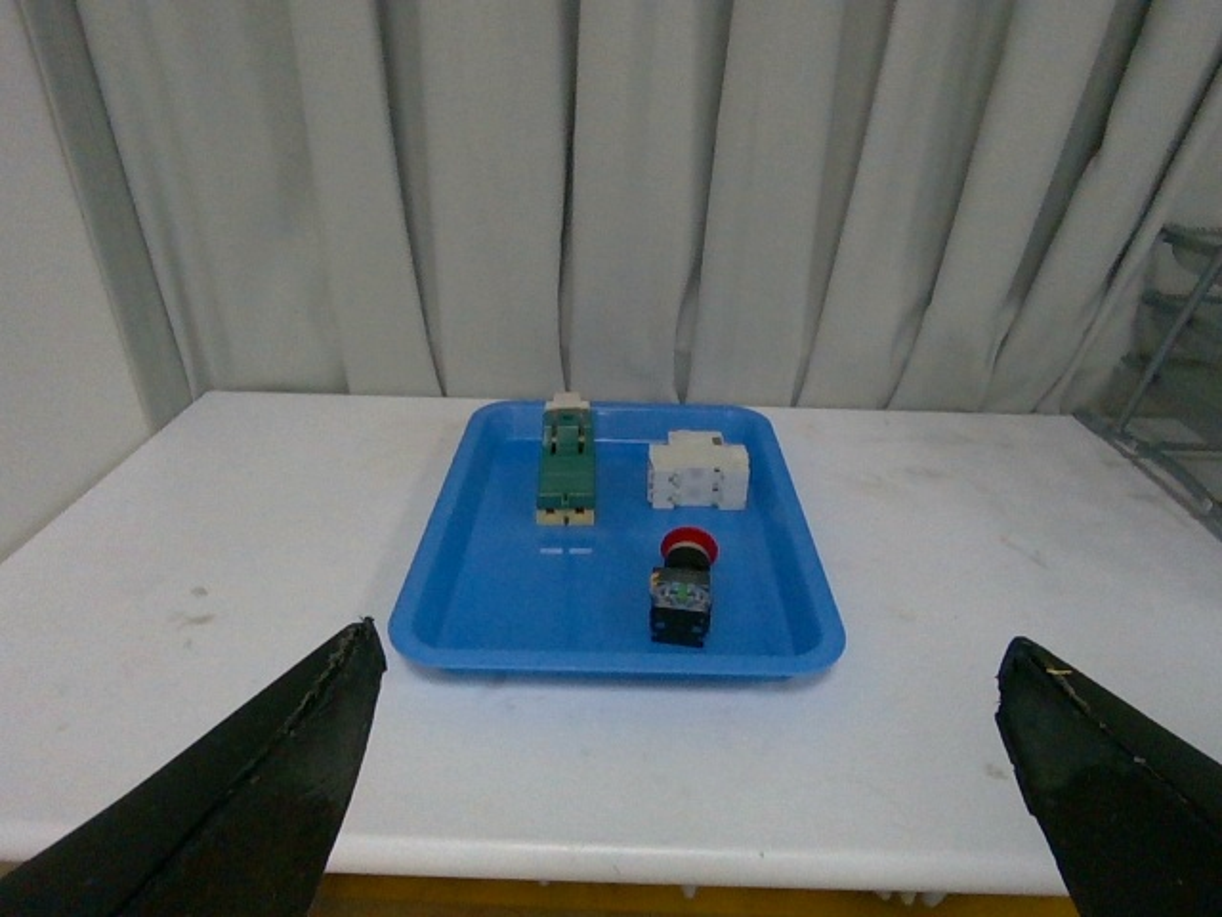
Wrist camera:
Input: Width across the green-and-cream switch seen at column 566, row 461, please. Tell me briefly.
Output: It's about 41mm across.
Input: Width across the white component seen at column 695, row 472, please. Tell me briefly.
Output: It's about 77mm across.
Input: Which one's further back, the button seen at column 682, row 593 or the white table seen at column 249, row 516? Tell me briefly.
Output: I'd go with the white table.
Input: quick check: the blue tray seen at column 499, row 593 or the green-and-cream switch seen at column 566, row 461 closer to cam? Tell me briefly.
Output: The blue tray is nearer the lens.
